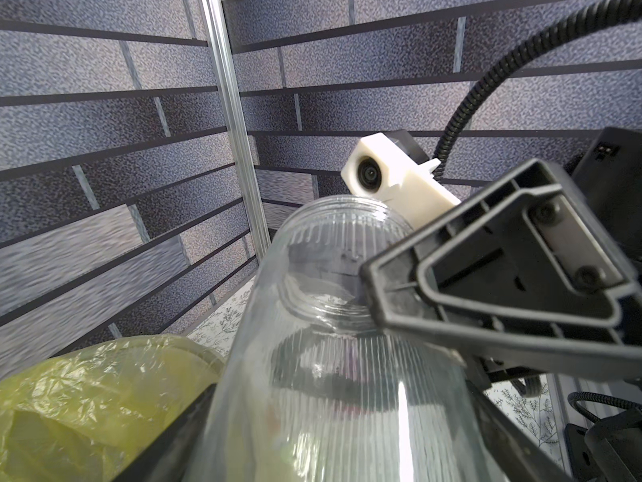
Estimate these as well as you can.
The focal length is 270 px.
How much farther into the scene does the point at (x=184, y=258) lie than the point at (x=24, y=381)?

Approx. 436 millimetres.

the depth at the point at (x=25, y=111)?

Approx. 409 millimetres.

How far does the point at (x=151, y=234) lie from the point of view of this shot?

Approx. 585 millimetres.

